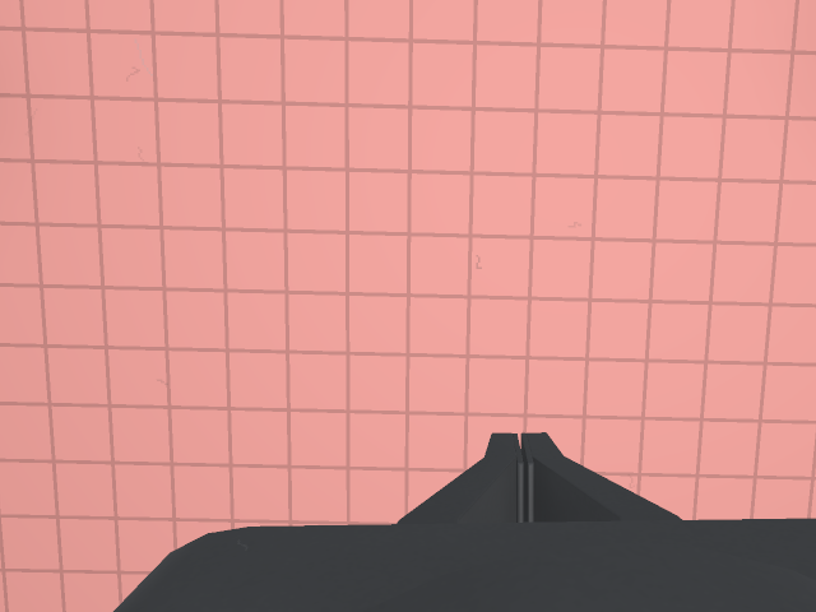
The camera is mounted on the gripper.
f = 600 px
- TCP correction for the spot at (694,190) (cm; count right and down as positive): 6.5, -7.3
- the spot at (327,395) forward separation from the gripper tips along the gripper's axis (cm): 7.2
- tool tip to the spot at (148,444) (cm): 15.0
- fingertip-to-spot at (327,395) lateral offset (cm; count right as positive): -6.4
